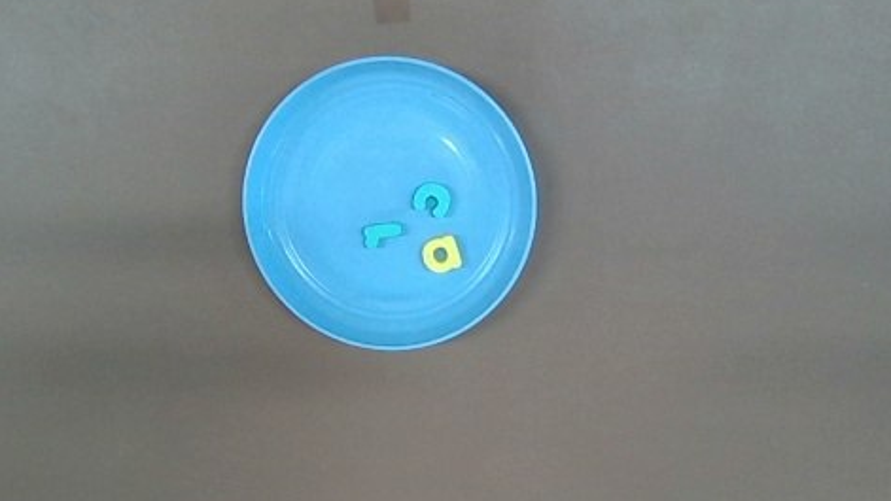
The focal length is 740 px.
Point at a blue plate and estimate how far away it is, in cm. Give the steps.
Pixel: (318, 186)
Endpoints: (243, 204), (538, 204)
Size in the image = 538 - 243 = 295 px
Actual size ≈ 19.8 cm
Distance = focal length · actual size / size in the image = 740 · 19.8 / 295 = 49.7 cm
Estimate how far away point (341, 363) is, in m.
0.541
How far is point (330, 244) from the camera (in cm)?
51.4
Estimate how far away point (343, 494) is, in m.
0.565
